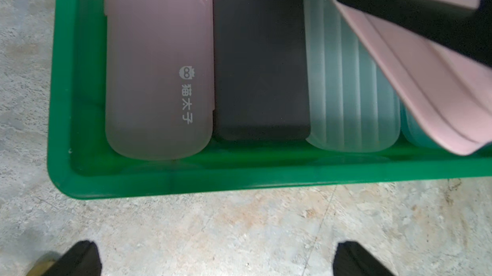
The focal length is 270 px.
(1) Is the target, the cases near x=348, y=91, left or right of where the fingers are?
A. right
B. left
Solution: A.
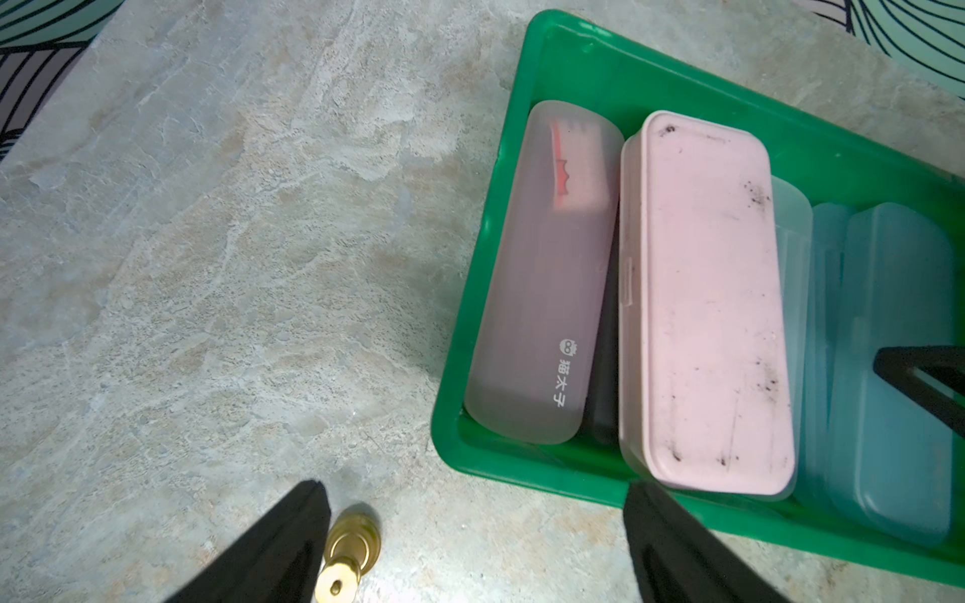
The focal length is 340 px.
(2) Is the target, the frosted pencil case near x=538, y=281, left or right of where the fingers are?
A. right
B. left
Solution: A.
